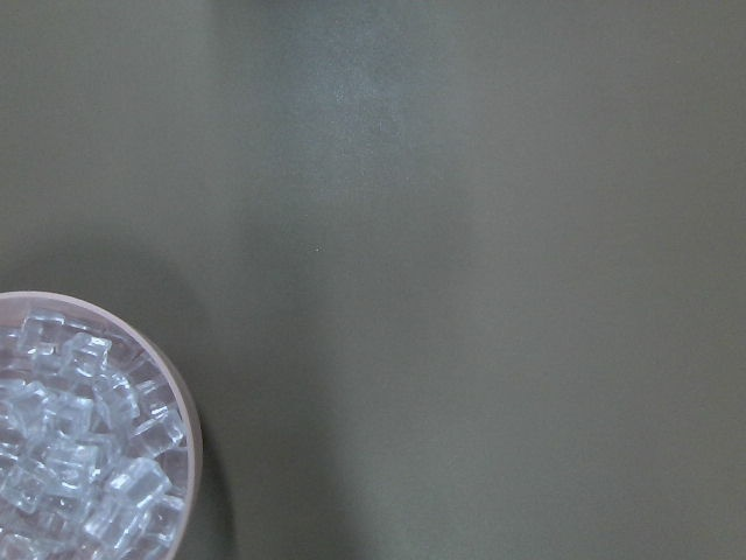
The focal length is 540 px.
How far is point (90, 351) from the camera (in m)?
0.331
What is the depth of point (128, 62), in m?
0.424
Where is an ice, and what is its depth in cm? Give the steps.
Location: (159, 434)
Edges: (150, 419), (166, 449)
Size in the image = sqrt((166 - 150)^2 + (449 - 419)^2) = 34 px
Physical size: about 2.1 cm
Depth = focal length * physical size / size in the image = 540 * 2.1 / 34 = 33.4 cm
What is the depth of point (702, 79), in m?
0.418
